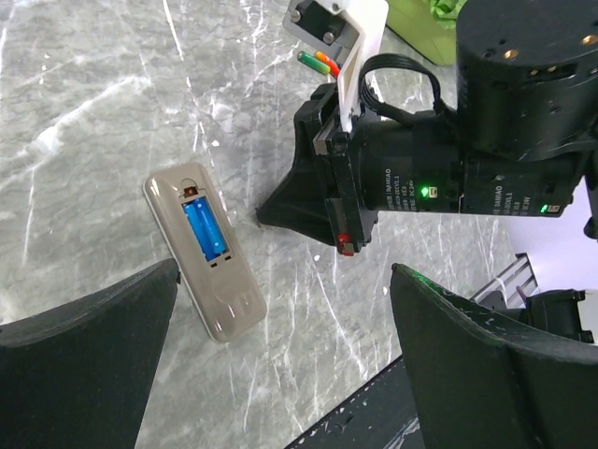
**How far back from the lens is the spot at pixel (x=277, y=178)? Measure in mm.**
351 mm

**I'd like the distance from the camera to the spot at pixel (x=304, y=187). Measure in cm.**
25.4 cm

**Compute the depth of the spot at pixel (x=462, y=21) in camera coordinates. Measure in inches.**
5.3 in

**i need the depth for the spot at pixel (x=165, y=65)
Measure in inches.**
11.8 in

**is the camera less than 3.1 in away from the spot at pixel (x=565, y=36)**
no

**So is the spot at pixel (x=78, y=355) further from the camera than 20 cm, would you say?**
no

